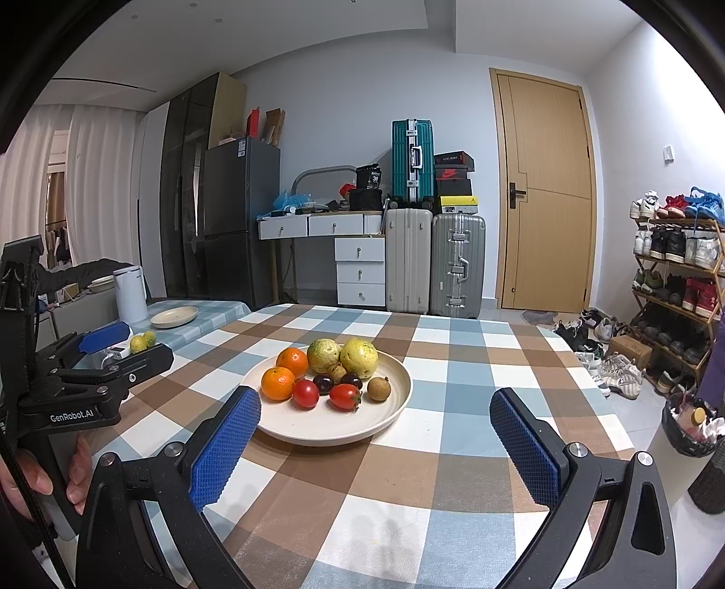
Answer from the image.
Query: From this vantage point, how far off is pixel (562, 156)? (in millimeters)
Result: 1897 millimeters
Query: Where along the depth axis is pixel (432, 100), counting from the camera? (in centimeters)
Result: 200.4 centimeters
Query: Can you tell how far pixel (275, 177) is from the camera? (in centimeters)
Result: 217.1 centimeters
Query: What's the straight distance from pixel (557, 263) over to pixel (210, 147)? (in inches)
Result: 136.1 inches
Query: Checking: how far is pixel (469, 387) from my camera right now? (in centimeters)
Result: 33.2 centimeters
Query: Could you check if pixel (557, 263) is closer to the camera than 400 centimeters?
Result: yes
